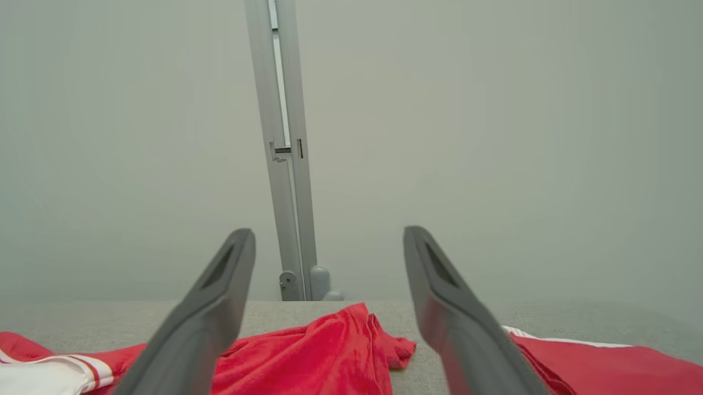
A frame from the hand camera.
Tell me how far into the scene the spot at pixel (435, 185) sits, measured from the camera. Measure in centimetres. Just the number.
57.5
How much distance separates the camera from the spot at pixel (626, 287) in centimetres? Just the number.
60.0
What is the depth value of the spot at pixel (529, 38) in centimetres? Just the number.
50.3
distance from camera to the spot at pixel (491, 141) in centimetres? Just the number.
55.0
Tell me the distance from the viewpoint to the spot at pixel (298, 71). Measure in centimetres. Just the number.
53.4
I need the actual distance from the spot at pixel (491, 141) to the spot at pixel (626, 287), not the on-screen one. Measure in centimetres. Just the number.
31.7
